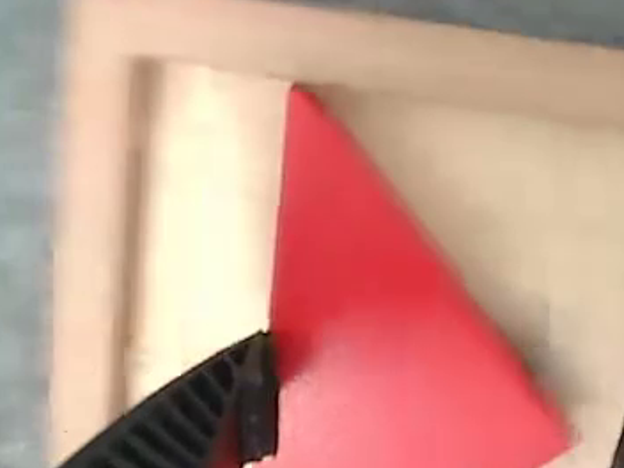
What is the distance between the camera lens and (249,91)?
127 millimetres

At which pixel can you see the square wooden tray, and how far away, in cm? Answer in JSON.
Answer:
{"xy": [93, 252], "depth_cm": 13.3}

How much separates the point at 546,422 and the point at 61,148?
0.09 meters

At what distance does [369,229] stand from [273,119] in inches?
0.92

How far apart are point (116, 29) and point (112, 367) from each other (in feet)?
0.19

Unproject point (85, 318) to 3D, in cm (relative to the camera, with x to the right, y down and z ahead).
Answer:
(-3.9, 1.4, 13.8)

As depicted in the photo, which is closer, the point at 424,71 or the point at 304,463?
the point at 424,71

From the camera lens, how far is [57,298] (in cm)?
14.2

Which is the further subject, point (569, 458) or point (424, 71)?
point (569, 458)

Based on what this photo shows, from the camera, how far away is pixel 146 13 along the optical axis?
0.395 feet

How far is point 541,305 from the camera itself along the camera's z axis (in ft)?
0.42

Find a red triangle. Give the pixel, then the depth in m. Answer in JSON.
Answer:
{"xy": [376, 376], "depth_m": 0.131}

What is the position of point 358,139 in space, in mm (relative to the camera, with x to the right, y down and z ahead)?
(7, -15, 126)

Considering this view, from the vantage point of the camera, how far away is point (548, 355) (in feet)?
0.43

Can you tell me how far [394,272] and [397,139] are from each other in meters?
0.02

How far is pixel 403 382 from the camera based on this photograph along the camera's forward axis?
0.429 feet

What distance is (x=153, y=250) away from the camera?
13.9cm

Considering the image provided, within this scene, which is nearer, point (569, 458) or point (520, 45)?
point (520, 45)

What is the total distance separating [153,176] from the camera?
0.13 metres
